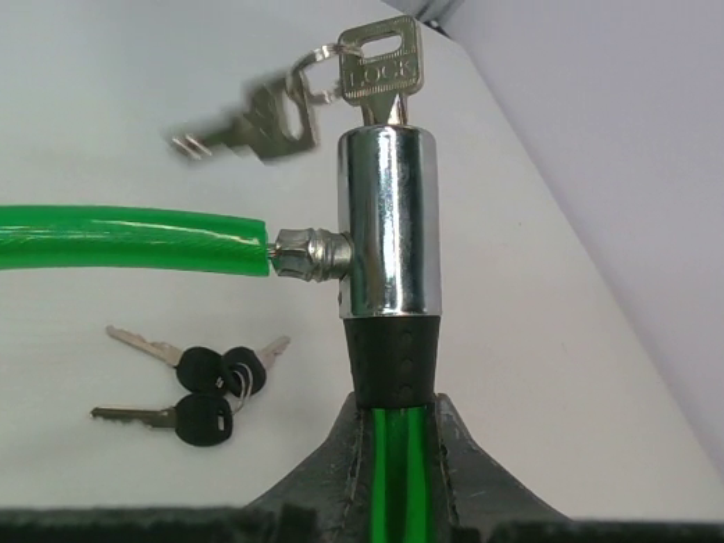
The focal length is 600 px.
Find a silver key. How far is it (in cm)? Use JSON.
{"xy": [380, 77], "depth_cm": 12.1}
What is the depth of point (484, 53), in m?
0.76
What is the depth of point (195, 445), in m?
0.24
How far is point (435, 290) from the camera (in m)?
0.13
